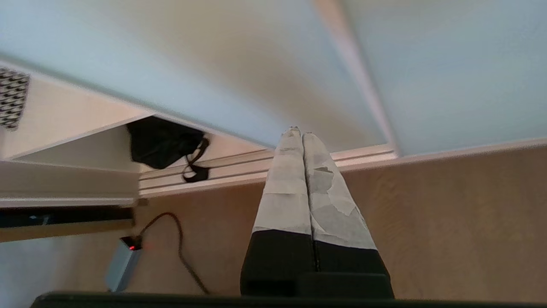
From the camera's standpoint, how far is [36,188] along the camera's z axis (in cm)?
87.5

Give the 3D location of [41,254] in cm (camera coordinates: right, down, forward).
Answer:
(-136.4, 57.4, 157.9)

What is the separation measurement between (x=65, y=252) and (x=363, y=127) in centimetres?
171.1

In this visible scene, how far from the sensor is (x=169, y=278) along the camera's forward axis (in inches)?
45.23

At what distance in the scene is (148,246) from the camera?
1230 mm

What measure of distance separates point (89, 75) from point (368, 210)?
796 mm

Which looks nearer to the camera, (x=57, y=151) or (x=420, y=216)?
(x=420, y=216)

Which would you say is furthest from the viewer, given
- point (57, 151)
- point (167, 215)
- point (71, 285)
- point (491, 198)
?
point (71, 285)

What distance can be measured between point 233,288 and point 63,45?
96.8 cm

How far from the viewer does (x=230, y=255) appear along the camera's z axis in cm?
104.4

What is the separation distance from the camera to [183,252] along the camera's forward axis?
3.745ft

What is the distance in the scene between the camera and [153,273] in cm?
119.1

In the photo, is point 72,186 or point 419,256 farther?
point 72,186

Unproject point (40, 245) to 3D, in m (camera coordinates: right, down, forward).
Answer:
(-1.377, 0.523, 1.585)

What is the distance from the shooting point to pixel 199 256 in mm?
1103

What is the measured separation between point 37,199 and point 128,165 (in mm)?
331

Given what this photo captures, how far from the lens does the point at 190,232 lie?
114.3 centimetres

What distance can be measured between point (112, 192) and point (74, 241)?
64.6cm

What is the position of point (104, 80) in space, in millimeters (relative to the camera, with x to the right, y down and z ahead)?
(-194, -85, 307)

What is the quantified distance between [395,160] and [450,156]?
6.11 inches

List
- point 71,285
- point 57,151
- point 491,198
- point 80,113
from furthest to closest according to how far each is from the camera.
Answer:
point 71,285
point 57,151
point 491,198
point 80,113

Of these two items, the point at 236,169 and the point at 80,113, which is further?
the point at 236,169

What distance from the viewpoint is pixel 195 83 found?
0.338m
